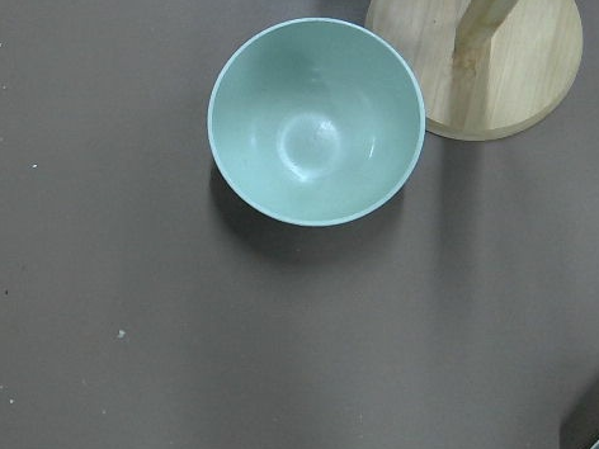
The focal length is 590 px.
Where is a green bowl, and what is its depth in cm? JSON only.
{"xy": [316, 110], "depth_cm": 41.1}
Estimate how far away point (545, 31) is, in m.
0.41
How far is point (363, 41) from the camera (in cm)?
37.5
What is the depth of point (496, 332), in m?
0.39
